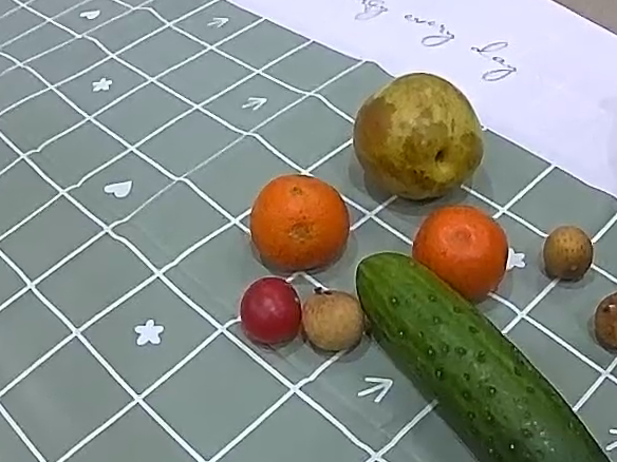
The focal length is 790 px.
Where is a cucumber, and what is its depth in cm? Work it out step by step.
Position in the image: (461, 361)
Edge pixels: (452, 427), (528, 360)
Size in the image = sqrt((528 - 452)^2 + (427 - 360)^2) = 101 px
True size: about 3.9 cm
Depth = focal length * true size / size in the image = 790 * 3.9 / 101 = 30.5 cm
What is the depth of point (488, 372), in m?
0.288
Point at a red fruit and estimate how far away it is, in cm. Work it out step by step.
Position in the image: (267, 304)
Edge pixels: (270, 276), (270, 344)
Size in the image = 344 - 276 = 68 px
True size: about 2.9 cm
Depth = focal length * true size / size in the image = 790 * 2.9 / 68 = 33.7 cm
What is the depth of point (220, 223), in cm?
39.4
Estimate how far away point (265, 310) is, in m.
0.334
